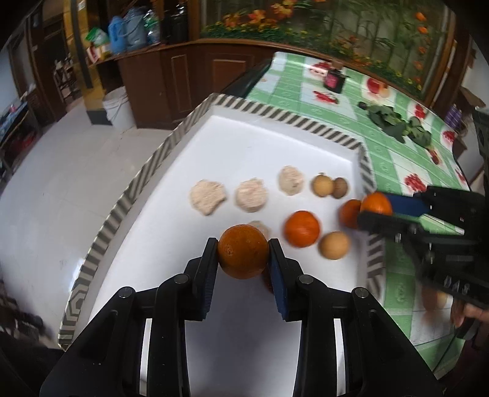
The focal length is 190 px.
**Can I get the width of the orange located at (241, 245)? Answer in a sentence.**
That'd be about 3.1 cm.

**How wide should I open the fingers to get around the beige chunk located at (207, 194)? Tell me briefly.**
Around 3.2 cm, I'd say.

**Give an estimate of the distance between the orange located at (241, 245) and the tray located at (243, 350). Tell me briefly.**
About 9.0 cm.

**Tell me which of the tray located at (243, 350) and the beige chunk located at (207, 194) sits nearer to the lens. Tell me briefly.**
Closer: the tray

